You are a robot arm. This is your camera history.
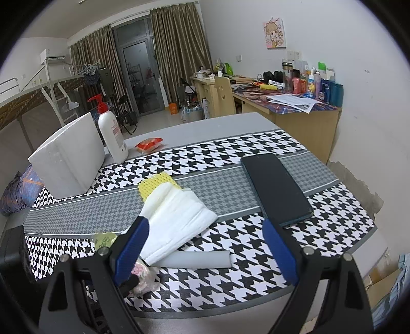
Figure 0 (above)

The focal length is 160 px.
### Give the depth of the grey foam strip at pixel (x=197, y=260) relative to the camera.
about 16.5 cm

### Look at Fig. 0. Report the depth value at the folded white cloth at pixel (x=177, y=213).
about 21.7 cm

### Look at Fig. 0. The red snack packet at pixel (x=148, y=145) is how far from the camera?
about 39.1 cm

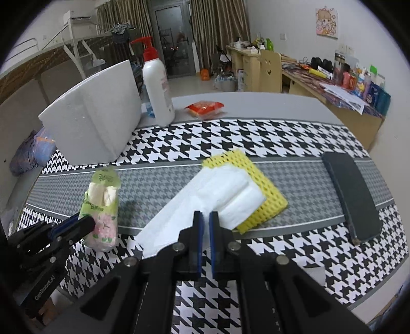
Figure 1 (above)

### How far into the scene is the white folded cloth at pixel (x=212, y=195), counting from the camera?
about 13.3 cm

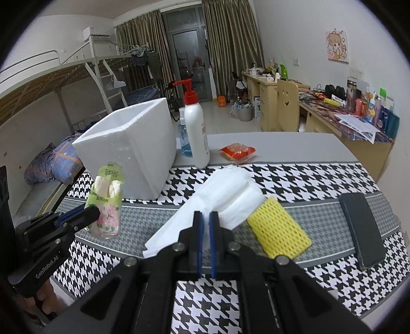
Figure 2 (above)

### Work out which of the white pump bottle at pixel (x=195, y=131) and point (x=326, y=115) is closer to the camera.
the white pump bottle at pixel (x=195, y=131)

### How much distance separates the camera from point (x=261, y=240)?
about 20.3 cm

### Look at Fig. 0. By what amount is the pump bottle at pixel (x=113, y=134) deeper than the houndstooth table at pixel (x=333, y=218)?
about 16.6 cm

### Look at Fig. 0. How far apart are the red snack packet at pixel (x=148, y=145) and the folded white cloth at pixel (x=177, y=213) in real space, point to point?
about 24.4 cm

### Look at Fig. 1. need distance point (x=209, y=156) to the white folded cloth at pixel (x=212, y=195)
about 12.1 cm

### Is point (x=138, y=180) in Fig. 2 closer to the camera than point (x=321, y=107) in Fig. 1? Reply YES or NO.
YES

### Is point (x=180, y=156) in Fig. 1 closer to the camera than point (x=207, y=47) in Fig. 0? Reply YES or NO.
YES

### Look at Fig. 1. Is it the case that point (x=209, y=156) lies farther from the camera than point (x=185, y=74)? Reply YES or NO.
NO

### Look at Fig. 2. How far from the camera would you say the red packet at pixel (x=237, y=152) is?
about 35.9 cm

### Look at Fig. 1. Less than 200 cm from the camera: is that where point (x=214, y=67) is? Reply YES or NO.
NO

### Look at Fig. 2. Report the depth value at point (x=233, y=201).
about 12.9 cm

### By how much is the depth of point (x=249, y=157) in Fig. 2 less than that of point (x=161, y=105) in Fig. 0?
322.8 cm

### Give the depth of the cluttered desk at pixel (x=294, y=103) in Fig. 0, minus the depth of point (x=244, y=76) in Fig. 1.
-103.6 cm

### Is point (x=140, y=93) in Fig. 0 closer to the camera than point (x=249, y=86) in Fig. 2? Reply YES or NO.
NO

